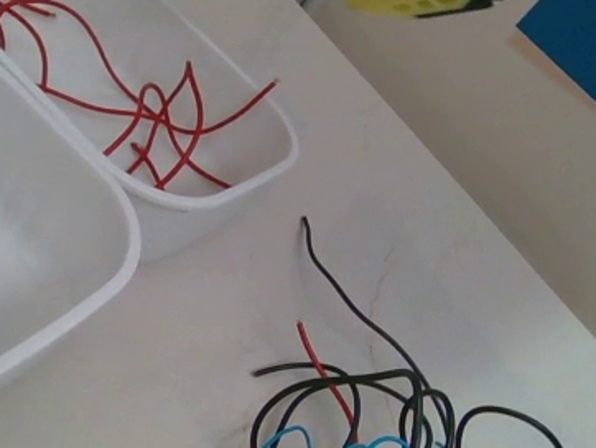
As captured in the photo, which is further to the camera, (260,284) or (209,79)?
(209,79)

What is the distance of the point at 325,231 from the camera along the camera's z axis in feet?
1.566

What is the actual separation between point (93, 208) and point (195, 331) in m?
0.093

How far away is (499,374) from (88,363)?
31.3cm

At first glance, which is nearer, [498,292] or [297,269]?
[297,269]

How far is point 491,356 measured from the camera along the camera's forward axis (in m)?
0.493

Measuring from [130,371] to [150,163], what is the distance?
153 millimetres

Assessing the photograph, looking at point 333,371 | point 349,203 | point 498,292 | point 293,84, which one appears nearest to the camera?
point 333,371

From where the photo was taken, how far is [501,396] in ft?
1.523

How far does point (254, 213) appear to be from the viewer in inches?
17.33

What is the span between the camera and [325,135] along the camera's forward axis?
0.581 metres

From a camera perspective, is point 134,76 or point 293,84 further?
point 293,84

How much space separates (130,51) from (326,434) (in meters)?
0.285

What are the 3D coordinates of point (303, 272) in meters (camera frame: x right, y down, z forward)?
(0.003, 0.032, 0.428)

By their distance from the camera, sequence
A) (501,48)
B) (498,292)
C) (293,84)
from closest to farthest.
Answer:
1. (498,292)
2. (293,84)
3. (501,48)

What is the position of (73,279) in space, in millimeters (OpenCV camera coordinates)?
(-104, 25, 289)

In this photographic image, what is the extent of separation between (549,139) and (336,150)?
246 millimetres

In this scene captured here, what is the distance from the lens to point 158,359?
31.0 cm

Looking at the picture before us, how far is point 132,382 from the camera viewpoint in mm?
291

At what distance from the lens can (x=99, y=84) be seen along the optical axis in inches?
17.04

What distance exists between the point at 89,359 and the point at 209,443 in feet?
0.224

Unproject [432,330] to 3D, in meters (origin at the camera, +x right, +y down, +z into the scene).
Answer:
(0.093, 0.076, 0.470)

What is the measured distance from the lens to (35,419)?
251 mm
